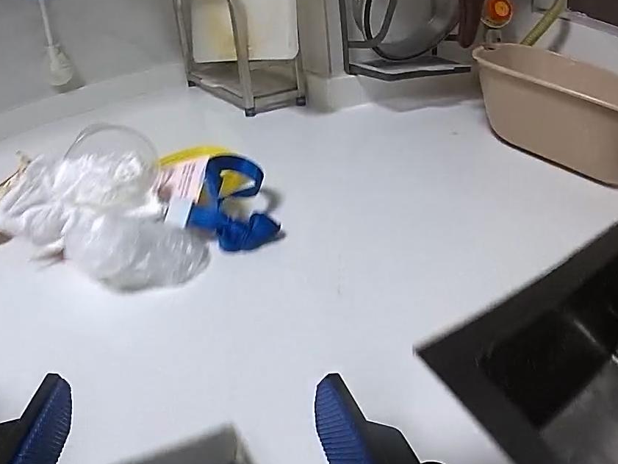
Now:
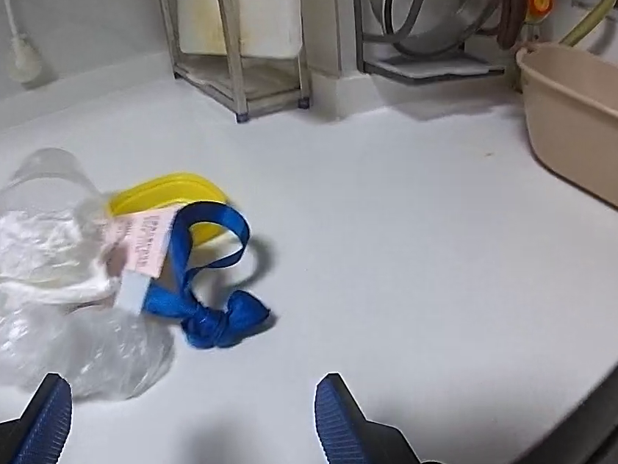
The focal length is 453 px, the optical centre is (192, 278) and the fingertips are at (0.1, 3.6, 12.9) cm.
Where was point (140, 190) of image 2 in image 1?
[173, 155]
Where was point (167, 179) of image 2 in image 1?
[195, 149]
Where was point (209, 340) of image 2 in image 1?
[237, 244]
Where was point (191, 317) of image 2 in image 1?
[223, 226]
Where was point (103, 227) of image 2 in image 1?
[155, 168]
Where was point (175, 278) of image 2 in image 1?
[210, 202]
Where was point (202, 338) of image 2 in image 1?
[232, 242]
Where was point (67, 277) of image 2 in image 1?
[127, 203]
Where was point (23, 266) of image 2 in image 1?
[95, 191]
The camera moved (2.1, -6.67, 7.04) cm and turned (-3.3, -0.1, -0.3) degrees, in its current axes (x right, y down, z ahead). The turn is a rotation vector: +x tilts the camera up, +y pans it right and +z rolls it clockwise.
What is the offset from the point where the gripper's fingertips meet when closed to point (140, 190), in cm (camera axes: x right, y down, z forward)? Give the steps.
Match in image 1: (173, 155)
Lens distortion: small
Corrected for the turn = (173, 155) rotated by (3.3, 0.1, 0.3) degrees = (174, 126)
Shift in y = 126 - 190 = -64 px
Pixels from centre = 126 - 278 = -152 px
Depth = (focal length · move down - pixels from centre · move ahead) / shift = (453 · (-6.67) - (-152) · 7.04) / (-64) = (-3021.51 - (-1070.08)) / (-64) = -1951.43 / (-64) = 30.5 cm
Right of the camera ≈ -3.6 cm
Down from the camera ≈ -6.1 cm
Offset = (right, down, depth) - fingertips = (-3.6, -6.1, 30.5) - (0.1, 3.6, 12.9) = (-3.7, -9.7, 17.6) cm
Between the fingers? no
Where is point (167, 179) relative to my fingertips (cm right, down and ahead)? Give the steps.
Match in image 1: (195, 149)
Lens distortion: small
Corrected for the turn = (195, 149) rotated by (3.3, 0.1, 0.3) degrees = (197, 120)
Shift in y = 120 - 179 = -59 px
Pixels from centre = 120 - 278 = -158 px
Depth = (focal length · move down - pixels from centre · move ahead) / shift = (453 · (-6.67) - (-158) · 7.04) / (-59) = (-3021.51 - (-1112.32)) / (-59) = -1909.19 / (-59) = 32.4 cm
Right of the camera = (x - centre x) · depth / focal length = (167 - 192) · 32.4 / 453 = -1.8 cm
Down from the camera = (y - centre y) · depth / focal length = (179 - 278) · 32.4 / 453 = -7.1 cm
Offset = (right, down, depth) - fingertips = (-1.8, -7.1, 32.4) - (0.1, 3.6, 12.9) = (-1.9, -10.7, 19.5) cm
Between the fingers? no
